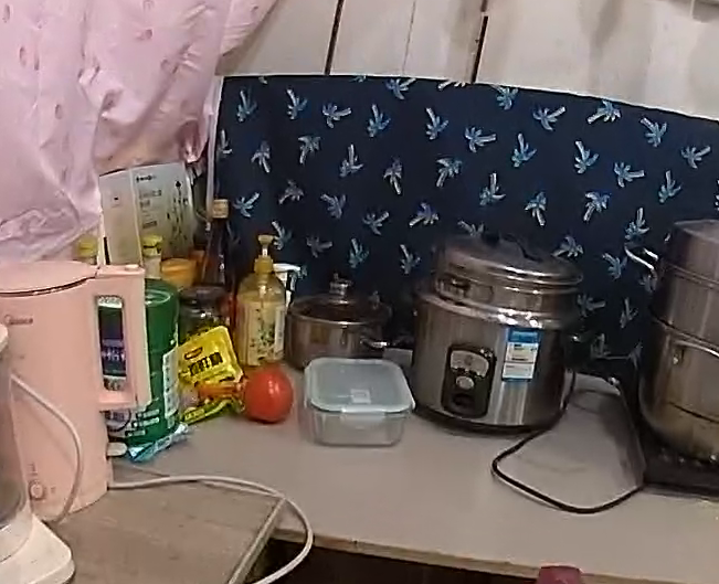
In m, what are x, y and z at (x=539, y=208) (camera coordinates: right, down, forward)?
(0.311, -0.154, 1.175)

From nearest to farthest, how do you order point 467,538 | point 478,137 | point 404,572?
point 467,538 → point 404,572 → point 478,137

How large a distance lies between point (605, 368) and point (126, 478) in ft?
2.950

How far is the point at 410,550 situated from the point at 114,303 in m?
0.418

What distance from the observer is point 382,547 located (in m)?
0.701

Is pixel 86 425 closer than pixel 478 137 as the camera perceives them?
Yes

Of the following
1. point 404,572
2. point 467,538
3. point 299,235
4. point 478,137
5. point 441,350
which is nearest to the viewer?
point 467,538

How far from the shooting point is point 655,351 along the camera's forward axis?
898 millimetres

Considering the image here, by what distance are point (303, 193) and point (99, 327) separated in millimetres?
646

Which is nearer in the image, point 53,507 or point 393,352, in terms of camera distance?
point 53,507

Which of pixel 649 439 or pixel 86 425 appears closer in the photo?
pixel 86 425

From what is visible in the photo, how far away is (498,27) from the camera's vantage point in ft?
4.045

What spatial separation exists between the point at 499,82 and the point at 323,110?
0.334 m

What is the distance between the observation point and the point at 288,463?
2.854ft

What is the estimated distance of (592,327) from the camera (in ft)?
3.995

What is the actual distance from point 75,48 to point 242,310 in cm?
51.1

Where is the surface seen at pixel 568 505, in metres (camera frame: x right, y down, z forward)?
(0.259, 0.267, 0.794)

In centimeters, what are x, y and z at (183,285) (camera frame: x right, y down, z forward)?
(-30.2, -2.1, 114.3)

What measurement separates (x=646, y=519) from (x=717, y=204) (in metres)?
0.621

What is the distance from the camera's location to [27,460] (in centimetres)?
64.3

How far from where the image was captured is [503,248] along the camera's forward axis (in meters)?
1.008

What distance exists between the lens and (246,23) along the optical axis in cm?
120.4

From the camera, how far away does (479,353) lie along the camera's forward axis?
945 millimetres
